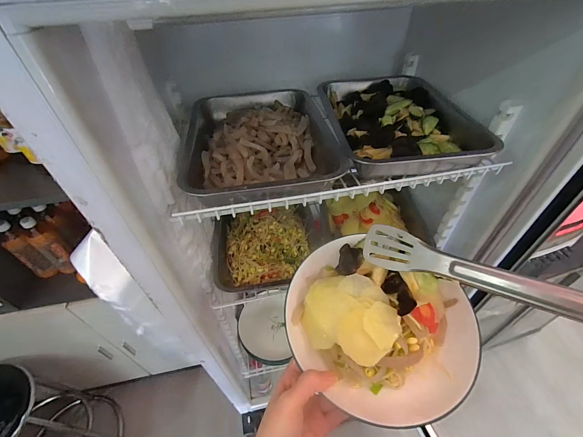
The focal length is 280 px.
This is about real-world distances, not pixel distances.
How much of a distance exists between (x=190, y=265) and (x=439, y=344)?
1.188ft

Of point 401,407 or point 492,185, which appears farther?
point 492,185

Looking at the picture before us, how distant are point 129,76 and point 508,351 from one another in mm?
1766

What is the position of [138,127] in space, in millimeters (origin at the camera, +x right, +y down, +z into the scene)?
(-170, -101, 307)

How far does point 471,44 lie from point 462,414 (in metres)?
1.465

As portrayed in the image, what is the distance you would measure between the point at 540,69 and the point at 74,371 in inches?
63.99

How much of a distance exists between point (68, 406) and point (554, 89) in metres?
1.799

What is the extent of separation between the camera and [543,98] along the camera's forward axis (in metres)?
0.355

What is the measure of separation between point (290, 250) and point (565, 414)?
1536 mm

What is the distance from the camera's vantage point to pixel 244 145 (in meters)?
0.398

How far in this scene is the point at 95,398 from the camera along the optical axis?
126.9 cm

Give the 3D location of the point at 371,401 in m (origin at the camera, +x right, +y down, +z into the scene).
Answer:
(0.081, 0.184, 0.279)

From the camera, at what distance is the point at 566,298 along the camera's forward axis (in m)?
0.195

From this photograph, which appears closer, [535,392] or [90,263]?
[90,263]

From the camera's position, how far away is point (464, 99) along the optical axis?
48.6cm

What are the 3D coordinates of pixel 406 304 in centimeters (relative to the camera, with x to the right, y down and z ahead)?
(11.4, 8.5, 27.3)

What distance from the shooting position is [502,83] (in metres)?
0.418

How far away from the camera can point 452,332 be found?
30.8 cm

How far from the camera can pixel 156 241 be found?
0.358 meters

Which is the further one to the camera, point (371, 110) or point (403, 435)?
point (403, 435)

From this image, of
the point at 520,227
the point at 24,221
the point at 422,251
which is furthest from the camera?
the point at 24,221

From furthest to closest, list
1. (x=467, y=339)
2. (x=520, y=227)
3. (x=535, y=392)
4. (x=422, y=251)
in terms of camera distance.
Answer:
(x=535, y=392)
(x=520, y=227)
(x=467, y=339)
(x=422, y=251)

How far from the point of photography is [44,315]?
906 millimetres
